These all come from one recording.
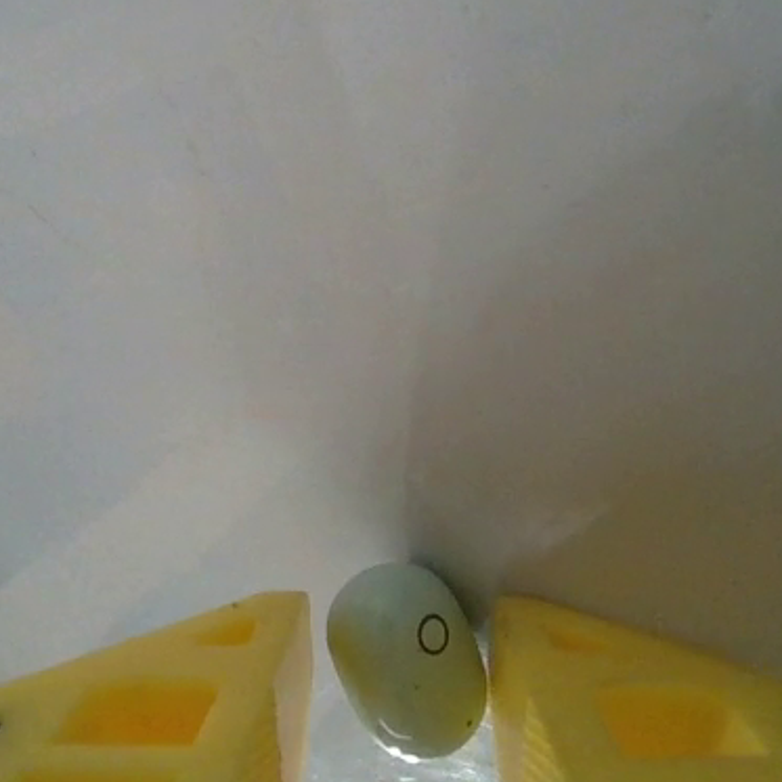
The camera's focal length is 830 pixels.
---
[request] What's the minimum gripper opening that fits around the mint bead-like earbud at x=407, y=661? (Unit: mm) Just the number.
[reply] 15
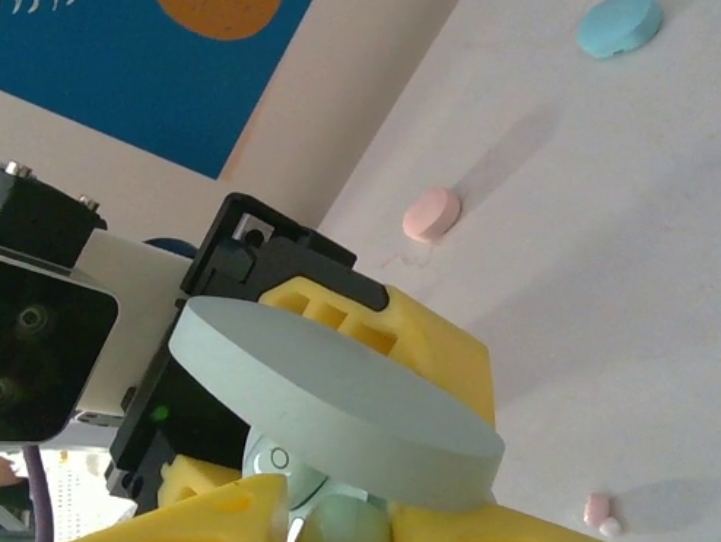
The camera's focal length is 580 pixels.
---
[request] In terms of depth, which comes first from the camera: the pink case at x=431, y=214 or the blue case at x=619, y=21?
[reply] blue case
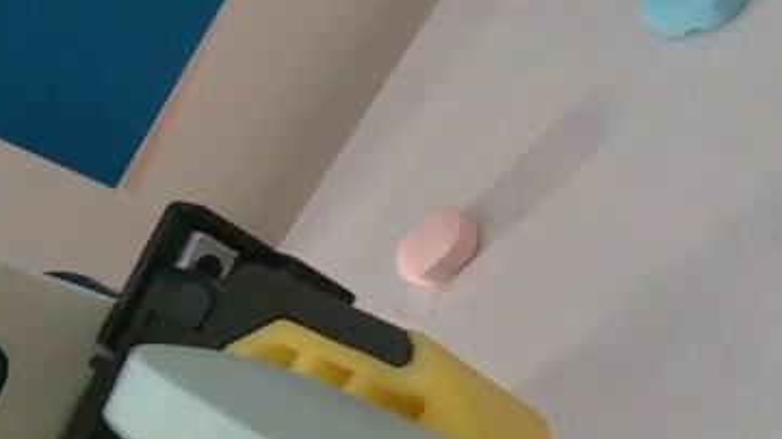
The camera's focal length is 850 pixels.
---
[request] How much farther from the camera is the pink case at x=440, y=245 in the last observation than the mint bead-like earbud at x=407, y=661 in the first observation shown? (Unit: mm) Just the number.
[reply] 478
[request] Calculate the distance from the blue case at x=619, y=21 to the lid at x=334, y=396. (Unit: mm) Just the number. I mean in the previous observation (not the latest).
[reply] 474
